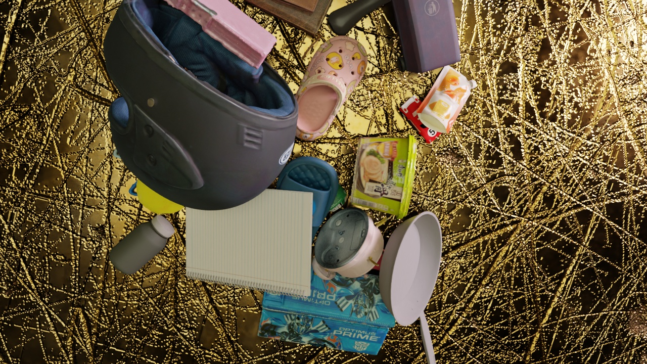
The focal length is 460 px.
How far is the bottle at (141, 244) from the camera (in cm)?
81.4
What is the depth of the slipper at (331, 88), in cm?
79.6
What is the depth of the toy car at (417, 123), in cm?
84.3
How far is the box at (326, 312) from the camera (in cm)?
85.3
